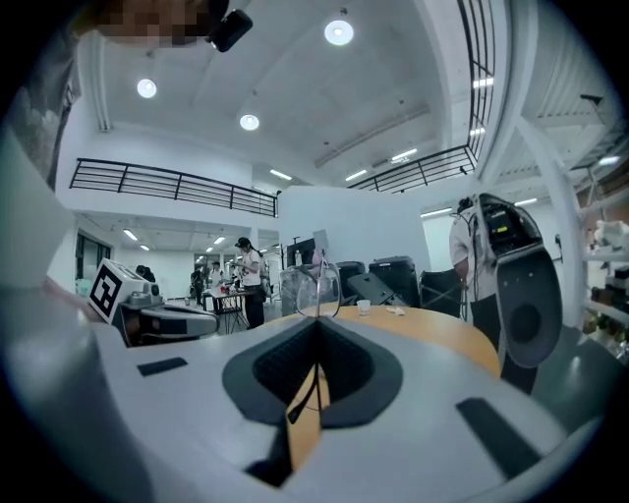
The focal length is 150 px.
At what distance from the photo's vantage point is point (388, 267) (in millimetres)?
1651

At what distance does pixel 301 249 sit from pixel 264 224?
6.439ft

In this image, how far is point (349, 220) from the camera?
9.503 ft

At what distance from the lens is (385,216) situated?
244.6 centimetres

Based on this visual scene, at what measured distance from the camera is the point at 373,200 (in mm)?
2607

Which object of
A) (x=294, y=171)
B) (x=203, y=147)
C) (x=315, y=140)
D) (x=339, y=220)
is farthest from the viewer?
(x=294, y=171)

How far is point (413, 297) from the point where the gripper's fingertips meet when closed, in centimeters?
192.2

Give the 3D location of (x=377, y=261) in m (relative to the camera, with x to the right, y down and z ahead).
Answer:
(0.802, 0.190, 1.817)

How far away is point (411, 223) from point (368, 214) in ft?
2.564

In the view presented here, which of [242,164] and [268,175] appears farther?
[268,175]

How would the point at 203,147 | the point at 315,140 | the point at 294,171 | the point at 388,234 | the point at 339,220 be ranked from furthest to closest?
the point at 294,171 → the point at 315,140 → the point at 203,147 → the point at 339,220 → the point at 388,234

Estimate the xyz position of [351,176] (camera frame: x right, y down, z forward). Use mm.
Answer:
(1778, -3478, 6818)

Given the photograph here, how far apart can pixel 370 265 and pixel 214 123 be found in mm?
5884

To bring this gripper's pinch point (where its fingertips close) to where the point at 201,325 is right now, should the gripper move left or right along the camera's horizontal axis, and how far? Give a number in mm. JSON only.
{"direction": "left", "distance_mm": 136}

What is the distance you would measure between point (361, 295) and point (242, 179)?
17.304ft

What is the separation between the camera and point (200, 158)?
3668 mm

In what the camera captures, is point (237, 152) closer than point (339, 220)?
No

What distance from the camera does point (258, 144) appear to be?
15.234 feet

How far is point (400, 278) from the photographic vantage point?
156.2 centimetres

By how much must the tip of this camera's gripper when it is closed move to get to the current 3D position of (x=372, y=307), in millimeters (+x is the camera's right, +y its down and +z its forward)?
(383, 345, 789)

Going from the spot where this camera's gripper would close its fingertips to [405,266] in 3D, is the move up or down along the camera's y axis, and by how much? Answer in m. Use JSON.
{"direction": "down", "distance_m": 0.176}

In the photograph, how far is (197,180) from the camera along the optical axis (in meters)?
3.543

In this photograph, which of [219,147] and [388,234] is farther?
[219,147]

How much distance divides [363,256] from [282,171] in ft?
16.440

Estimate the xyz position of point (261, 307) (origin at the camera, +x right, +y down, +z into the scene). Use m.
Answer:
(-0.923, 1.042, 2.402)

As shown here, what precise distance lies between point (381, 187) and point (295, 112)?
365.7 centimetres

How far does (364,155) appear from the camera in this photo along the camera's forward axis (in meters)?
5.560
